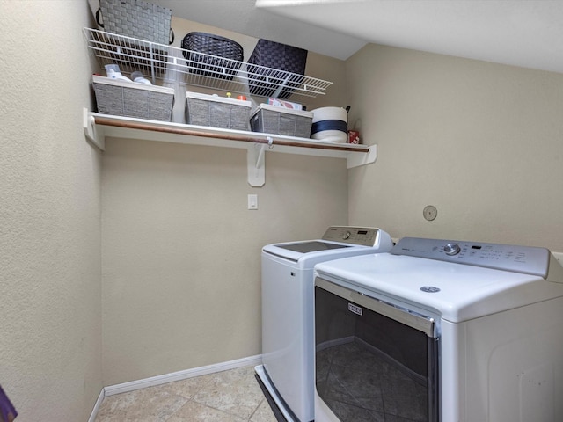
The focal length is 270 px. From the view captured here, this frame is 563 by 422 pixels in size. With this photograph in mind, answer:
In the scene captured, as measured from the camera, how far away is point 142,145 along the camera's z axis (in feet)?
5.71

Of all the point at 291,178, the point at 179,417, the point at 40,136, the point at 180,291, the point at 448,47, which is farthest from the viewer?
the point at 291,178

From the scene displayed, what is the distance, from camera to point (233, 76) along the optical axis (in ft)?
5.63

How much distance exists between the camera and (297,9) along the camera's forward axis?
1.16 m

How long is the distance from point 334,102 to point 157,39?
1.42 m

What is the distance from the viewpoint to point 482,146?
1348 millimetres

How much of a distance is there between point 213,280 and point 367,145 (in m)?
1.55

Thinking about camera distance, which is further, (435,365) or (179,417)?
(179,417)

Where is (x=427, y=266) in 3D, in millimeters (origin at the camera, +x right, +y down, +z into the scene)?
(610, 234, 1113)

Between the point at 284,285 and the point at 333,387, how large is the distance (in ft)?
1.72

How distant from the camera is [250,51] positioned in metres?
2.05

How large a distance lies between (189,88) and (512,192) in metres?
2.04

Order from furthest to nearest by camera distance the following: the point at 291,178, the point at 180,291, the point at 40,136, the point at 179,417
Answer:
the point at 291,178
the point at 180,291
the point at 179,417
the point at 40,136

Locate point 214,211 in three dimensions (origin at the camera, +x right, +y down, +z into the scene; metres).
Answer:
(-0.48, 0.00, 1.92)

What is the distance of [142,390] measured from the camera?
1707 millimetres

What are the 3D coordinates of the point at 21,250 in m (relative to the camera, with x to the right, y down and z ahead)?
(-0.74, 0.11, 0.75)

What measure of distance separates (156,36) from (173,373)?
211 cm

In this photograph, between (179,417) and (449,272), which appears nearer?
(449,272)

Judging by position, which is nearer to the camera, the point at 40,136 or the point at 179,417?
the point at 40,136

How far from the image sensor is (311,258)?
52.4 inches

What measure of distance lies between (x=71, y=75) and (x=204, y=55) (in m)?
0.73

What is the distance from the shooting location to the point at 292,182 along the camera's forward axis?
2160 mm

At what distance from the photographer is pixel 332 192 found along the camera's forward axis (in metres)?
2.30
